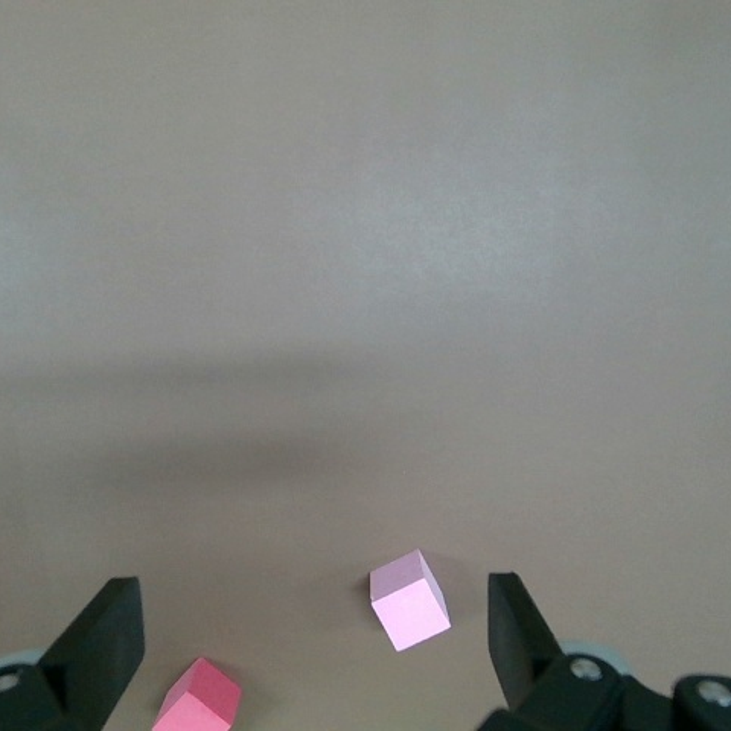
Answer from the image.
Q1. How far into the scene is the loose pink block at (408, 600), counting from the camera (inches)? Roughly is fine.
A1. 23 inches

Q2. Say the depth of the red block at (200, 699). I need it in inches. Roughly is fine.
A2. 24 inches

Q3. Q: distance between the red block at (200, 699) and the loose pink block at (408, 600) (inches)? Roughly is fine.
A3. 9 inches

